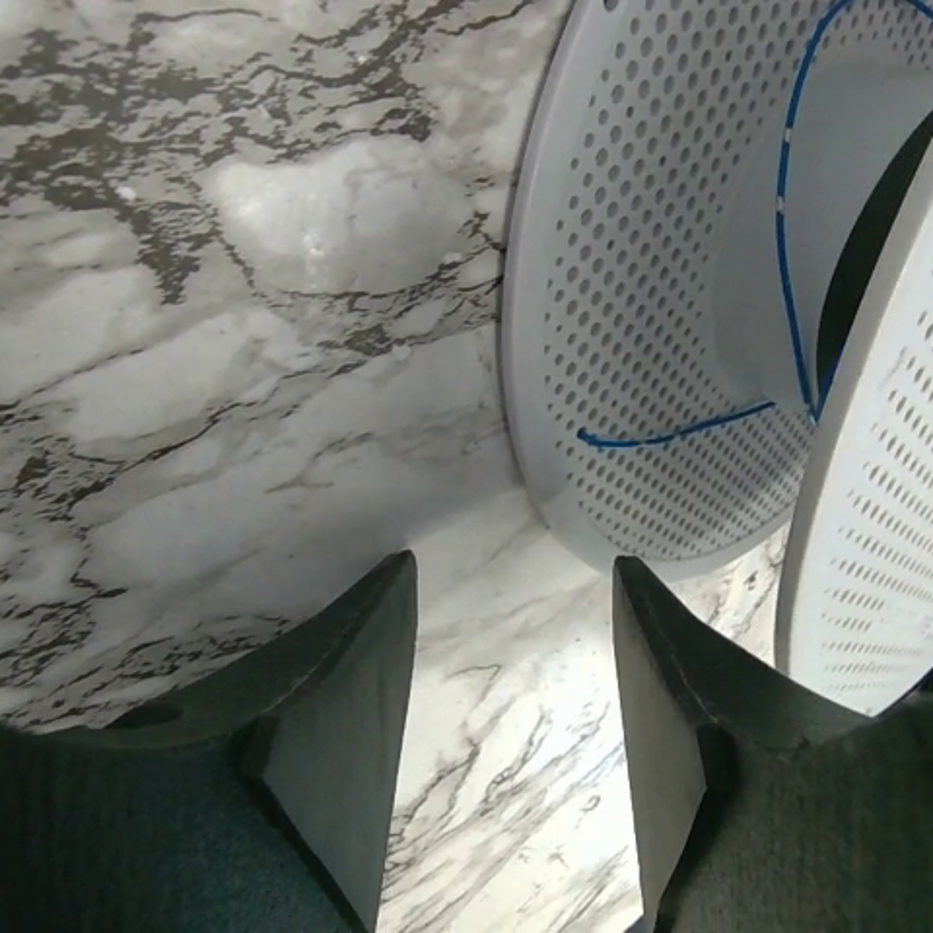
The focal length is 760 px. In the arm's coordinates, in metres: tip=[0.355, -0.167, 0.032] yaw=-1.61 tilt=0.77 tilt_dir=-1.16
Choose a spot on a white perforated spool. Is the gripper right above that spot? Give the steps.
White perforated spool: at (920, 506)
Going straight down, the gripper lands at: (464, 533)
Gap right in the picture ≈ 0.046 m
Gap up in the picture ≈ 0.023 m
Picture right, in the arm's axes = (cos(yaw), sin(yaw)) = (cos(-1.61), sin(-1.61)) = (-0.039, -0.999)
Picture up, in the arm's axes = (-sin(yaw), cos(yaw)) = (0.999, -0.039)
Move = gap right × picture right + gap up × picture up = 0.046 × (-0.039, -0.999) + 0.023 × (0.999, -0.039) = (0.021, -0.047) m
Goal = tip + move = (0.355, -0.167) + (0.021, -0.047) = (0.376, -0.214) m
Length of the move = √(0.021² + (-0.047)²) = 0.051 m
Lined up (within 0.02 m)? 0.051 ≥ 0.02, so no
